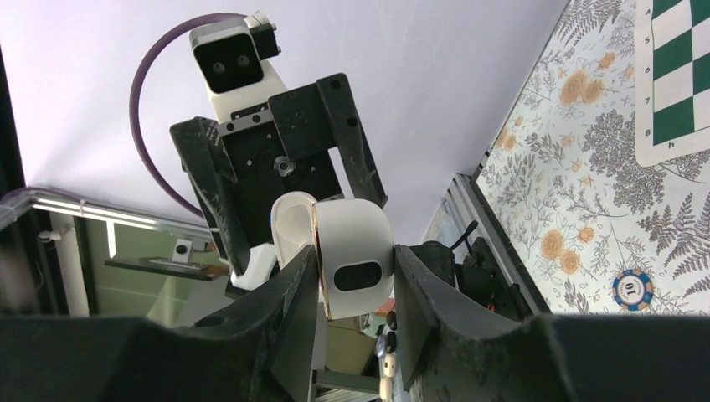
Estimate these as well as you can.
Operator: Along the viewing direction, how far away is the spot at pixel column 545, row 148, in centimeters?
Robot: 52.9 centimeters.
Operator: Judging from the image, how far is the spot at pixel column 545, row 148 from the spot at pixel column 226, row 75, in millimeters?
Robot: 456 millimeters.
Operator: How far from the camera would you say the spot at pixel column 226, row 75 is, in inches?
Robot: 10.4 inches.
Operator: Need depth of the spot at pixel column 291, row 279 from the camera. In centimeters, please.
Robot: 10.0 centimeters.
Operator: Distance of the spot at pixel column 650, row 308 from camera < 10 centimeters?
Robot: No.
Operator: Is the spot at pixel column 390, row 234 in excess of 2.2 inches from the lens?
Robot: Yes.
